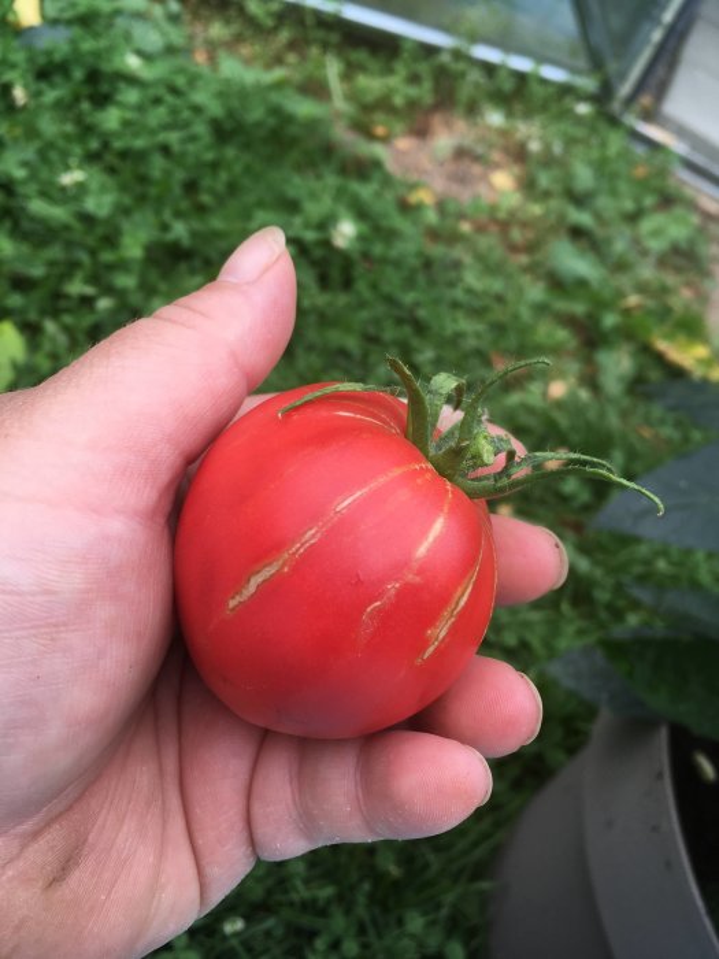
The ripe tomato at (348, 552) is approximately 6.2 centimeters in width.
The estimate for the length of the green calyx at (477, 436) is 6.9 centimeters.
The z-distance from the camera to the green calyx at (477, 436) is 26.3 centimeters.
